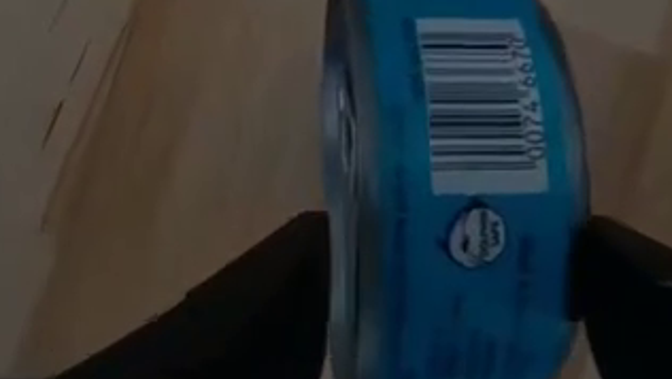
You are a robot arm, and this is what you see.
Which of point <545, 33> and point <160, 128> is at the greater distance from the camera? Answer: point <160, 128>
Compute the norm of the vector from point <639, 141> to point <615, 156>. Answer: ~8 mm
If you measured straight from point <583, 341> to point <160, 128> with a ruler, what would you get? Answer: ~124 mm
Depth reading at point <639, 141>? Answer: ~181 mm
